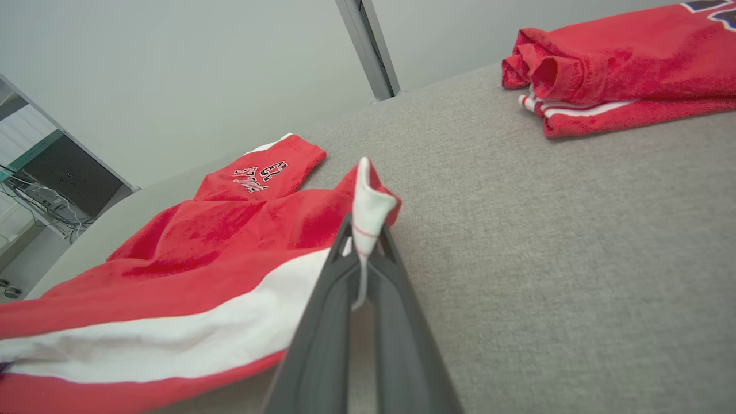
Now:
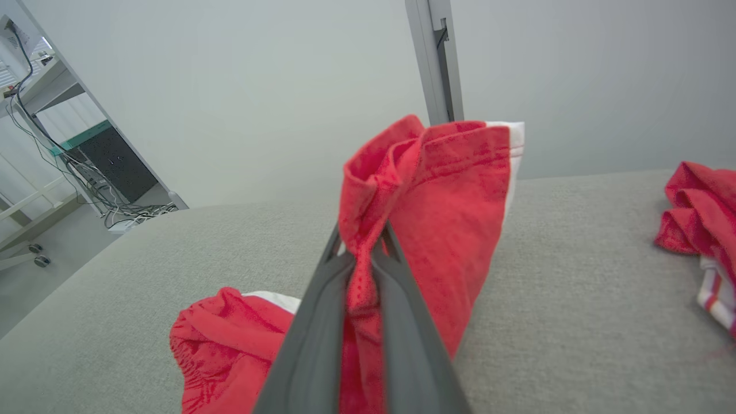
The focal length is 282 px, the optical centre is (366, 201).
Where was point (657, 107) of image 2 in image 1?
[542, 19]
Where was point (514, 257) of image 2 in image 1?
[414, 121]
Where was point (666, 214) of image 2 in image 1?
[504, 62]
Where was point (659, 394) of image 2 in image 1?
[492, 155]
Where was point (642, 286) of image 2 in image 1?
[491, 110]
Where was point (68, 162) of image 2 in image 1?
[15, 188]
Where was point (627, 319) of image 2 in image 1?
[479, 128]
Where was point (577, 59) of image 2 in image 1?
out of view
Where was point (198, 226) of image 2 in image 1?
[169, 185]
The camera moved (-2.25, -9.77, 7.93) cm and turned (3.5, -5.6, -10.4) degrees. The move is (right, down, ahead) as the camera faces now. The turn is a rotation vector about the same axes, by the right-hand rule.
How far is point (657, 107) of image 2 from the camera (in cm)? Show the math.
Match in image 1: (542, 19)
Lens distortion: too large to triangulate
Depth ≈ 42.6 cm
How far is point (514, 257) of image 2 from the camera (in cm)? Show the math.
Match in image 1: (414, 121)
Lens distortion: small
Corrected for the turn = (414, 121) rotated by (-3.5, 5.6, 10.4) degrees = (454, 150)
Disparity in y = 150 - 257 = -107 px
Pixels from centre = 150 - 201 = -51 px
Depth = (focal length * move down - pixels from centre * move ahead) / disparity = (282 * (-9.77) - (-51) * 7.93) / (-107) = (-2755.14 - (-404.43)) / (-107) = -2350.71 / (-107) = 22.0 cm
